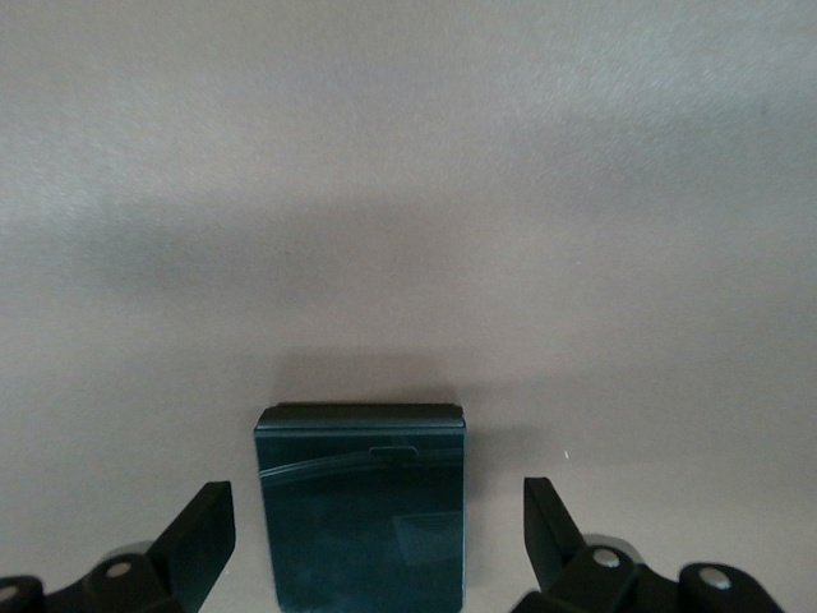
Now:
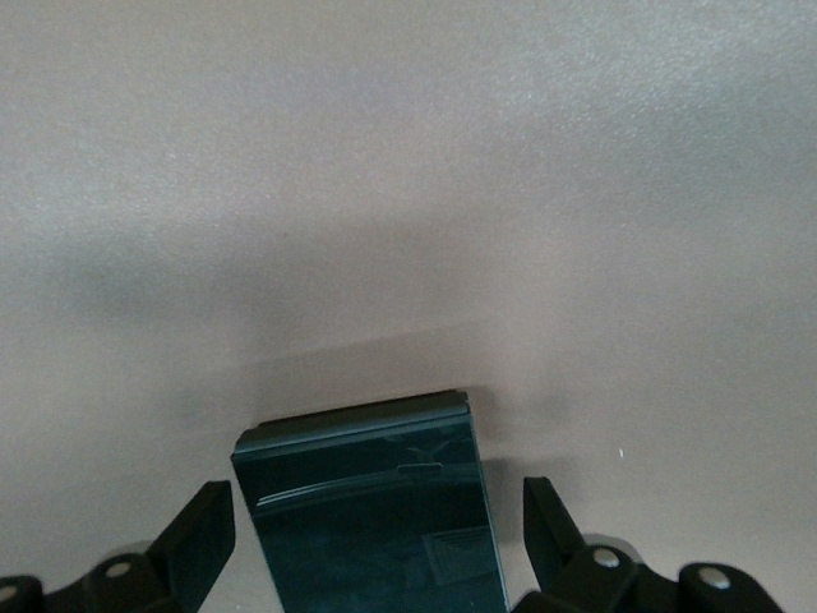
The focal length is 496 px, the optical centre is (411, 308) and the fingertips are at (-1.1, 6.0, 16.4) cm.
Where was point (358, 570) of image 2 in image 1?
[341, 545]
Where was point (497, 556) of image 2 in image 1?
[464, 541]
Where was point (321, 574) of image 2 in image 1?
[312, 541]
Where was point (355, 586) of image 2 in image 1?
[338, 559]
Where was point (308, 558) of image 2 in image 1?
[303, 526]
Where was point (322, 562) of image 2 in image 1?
[315, 531]
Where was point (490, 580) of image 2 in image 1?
[454, 563]
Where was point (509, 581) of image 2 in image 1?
[468, 563]
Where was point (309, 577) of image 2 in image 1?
[301, 543]
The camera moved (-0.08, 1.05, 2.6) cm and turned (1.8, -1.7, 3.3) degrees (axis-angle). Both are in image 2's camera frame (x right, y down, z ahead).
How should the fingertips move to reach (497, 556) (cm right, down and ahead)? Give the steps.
In image 1: (464, 541)
Lens distortion: small
Without the rotation = (464, 541) rotated by (-1.8, 1.7, -3.3) degrees = (494, 557)
Shift in x = 494 − 497 = -3 px, too small to triangulate
Depth by eye ≈ 14.4 cm
Right of the camera = (x − centre x) × depth ÷ focal length = (497 − 411) × 14.4 ÷ 496 = 2.5 cm
Down from the camera = (y − centre y) × depth ÷ focal length = (556 − 308) × 14.4 ÷ 496 = 7.2 cm
From the fingertips = (right, down, depth) − fingertips = (2.5, 7.2, 14.4) − (-1.1, 6.0, 16.4) = (3.6, 1.2, -2.0) cm
If I closed now, would that point be between the fingertips? maybe
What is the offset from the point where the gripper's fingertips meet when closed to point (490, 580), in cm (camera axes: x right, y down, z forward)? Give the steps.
In image 1: (454, 563)
Lens distortion: small
Without the rotation = (454, 563) rotated by (-1.8, 1.7, -3.3) degrees = (485, 581)
Shift in x = 485 − 490 = -5 px, too small to triangulate
Depth by eye ≈ 14.6 cm
Right of the camera = (x − centre x) × depth ÷ focal length = (490 − 411) × 14.6 ÷ 496 = 2.3 cm
Down from the camera = (y − centre y) × depth ÷ focal length = (580 − 308) × 14.6 ÷ 496 = 8.0 cm
From the fingertips = (right, down, depth) − fingertips = (2.3, 8.0, 14.6) − (-1.1, 6.0, 16.4) = (3.4, 2.0, -1.8) cm
If I closed now, would that point be between the fingertips? no
